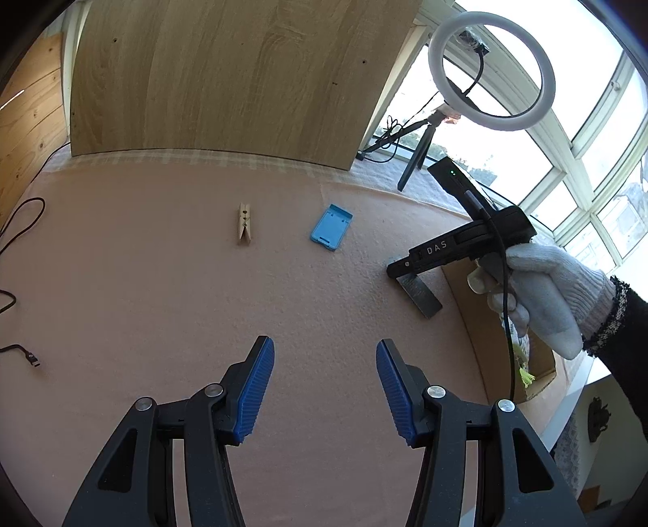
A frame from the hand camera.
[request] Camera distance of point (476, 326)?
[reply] approximately 12.0 inches
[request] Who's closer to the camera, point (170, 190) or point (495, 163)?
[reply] point (170, 190)
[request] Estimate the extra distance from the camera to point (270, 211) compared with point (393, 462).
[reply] approximately 4.9 inches
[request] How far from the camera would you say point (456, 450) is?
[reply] approximately 1.9 inches
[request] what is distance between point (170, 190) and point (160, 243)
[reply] approximately 3.7 inches
